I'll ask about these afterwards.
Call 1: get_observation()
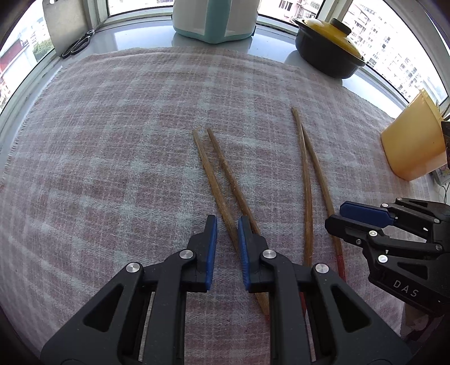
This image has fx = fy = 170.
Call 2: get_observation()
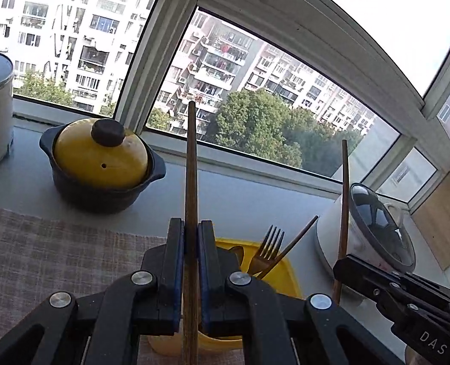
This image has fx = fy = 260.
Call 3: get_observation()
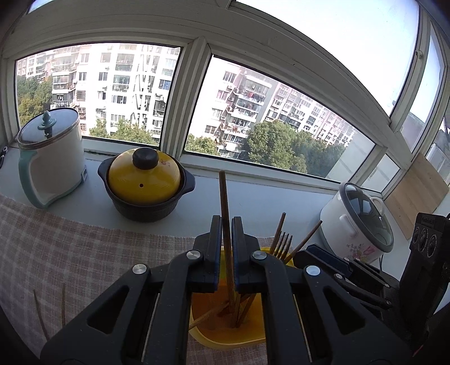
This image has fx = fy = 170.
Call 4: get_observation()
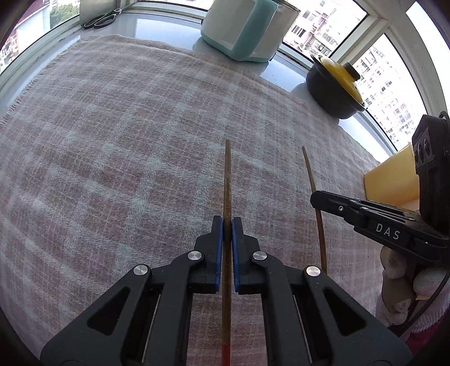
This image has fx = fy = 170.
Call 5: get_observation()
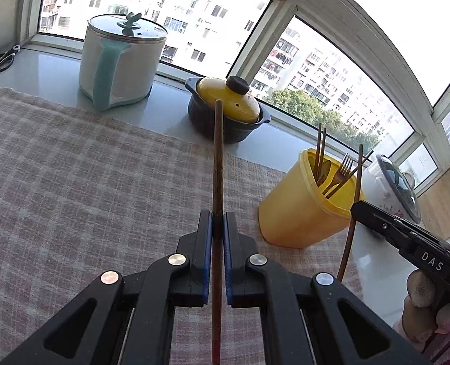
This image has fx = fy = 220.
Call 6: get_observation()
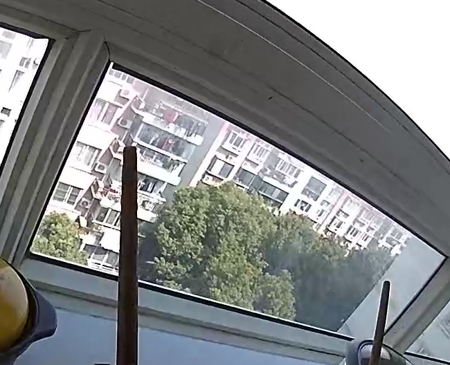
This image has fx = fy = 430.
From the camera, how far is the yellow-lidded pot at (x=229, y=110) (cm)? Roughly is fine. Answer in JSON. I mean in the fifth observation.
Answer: {"result_cm": 39}
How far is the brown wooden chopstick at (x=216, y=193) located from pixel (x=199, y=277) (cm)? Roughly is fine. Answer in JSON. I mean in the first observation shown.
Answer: {"result_cm": 8}
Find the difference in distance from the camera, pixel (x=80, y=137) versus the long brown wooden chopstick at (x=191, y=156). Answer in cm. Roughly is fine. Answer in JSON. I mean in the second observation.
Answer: {"result_cm": 18}
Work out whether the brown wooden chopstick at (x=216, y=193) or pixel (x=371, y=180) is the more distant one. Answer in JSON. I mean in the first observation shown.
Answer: {"result": "pixel (x=371, y=180)"}
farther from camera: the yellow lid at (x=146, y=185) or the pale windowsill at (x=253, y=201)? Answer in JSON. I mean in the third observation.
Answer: {"result": "pale windowsill"}
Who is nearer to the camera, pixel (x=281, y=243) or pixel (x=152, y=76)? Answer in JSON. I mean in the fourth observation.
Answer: {"result": "pixel (x=281, y=243)"}
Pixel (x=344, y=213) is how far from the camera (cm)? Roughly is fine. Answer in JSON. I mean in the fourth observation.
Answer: {"result_cm": 13}
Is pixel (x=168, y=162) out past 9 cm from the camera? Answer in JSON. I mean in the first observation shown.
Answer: {"result": true}
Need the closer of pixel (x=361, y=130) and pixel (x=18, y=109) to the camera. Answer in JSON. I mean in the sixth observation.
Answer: {"result": "pixel (x=18, y=109)"}
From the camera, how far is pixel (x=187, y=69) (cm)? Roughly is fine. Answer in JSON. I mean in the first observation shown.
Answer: {"result_cm": 19}
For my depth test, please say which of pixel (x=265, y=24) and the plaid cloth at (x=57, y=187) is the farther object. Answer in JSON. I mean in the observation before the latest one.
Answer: {"result": "pixel (x=265, y=24)"}
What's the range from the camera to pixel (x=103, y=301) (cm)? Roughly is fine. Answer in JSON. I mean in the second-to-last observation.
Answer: {"result_cm": 5}
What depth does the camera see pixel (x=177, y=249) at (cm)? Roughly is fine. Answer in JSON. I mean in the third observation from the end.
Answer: {"result_cm": 12}
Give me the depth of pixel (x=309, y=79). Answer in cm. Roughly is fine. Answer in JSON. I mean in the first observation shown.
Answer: {"result_cm": 23}
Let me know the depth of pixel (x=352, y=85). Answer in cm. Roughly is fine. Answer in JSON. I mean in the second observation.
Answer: {"result_cm": 55}
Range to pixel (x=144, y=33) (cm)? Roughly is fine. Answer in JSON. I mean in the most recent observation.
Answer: {"result_cm": 41}
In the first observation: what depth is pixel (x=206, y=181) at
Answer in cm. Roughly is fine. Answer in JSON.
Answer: {"result_cm": 14}
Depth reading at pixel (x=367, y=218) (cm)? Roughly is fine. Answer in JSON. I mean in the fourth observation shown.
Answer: {"result_cm": 9}
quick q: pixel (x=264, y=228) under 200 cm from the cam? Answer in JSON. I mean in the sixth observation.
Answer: {"result": true}
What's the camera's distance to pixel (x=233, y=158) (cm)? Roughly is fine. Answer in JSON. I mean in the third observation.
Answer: {"result_cm": 55}
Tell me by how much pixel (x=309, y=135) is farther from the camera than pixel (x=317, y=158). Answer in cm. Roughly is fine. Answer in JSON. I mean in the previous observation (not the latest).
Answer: {"result_cm": 38}
